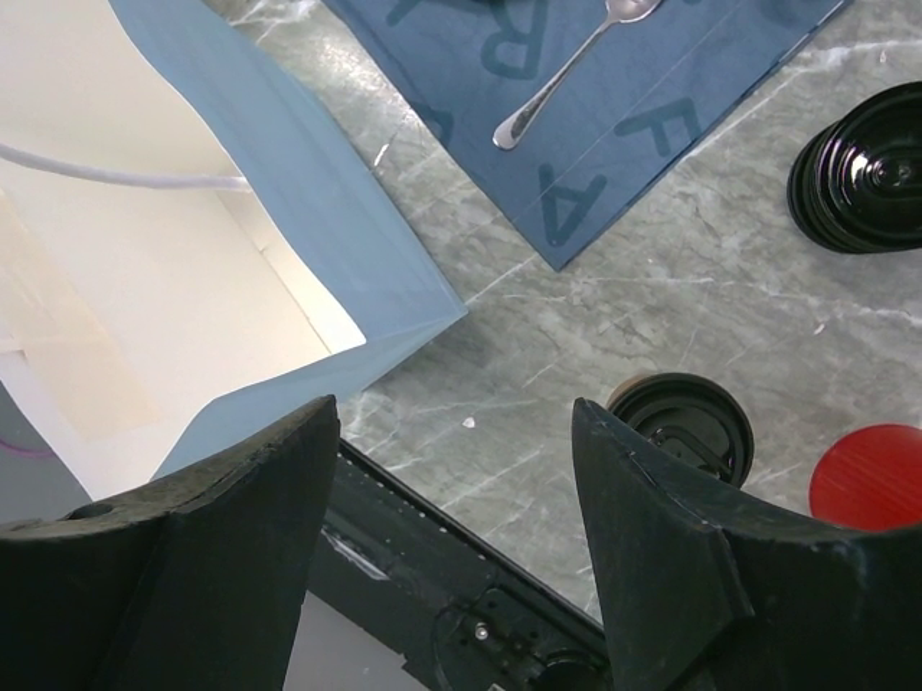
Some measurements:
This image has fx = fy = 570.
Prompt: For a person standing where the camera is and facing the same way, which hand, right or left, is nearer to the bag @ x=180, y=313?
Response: Left.

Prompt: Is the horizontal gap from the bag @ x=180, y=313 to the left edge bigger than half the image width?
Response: No.

